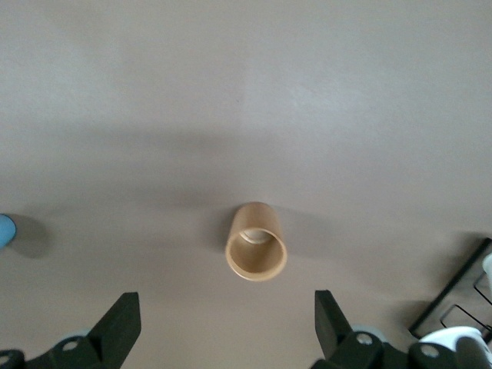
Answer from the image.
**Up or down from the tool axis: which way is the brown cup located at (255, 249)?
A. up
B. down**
B. down

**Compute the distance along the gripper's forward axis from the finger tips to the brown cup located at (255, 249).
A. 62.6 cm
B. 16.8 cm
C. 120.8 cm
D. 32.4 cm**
D. 32.4 cm

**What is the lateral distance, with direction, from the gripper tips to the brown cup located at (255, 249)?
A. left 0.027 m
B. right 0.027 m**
B. right 0.027 m

